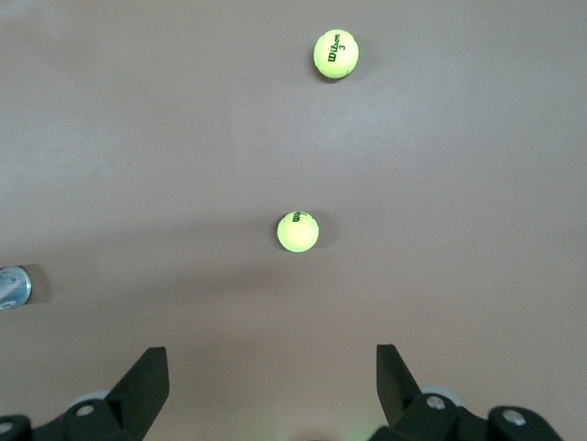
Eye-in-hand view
Operator: What's the grasp width for the tennis ball at (335, 50)? In m, please.
Robot: I'd put it at 0.066m.
Operator: Does the can or the tennis ball at (335, 50) sit farther from the camera?
Robot: The can sits farther back.
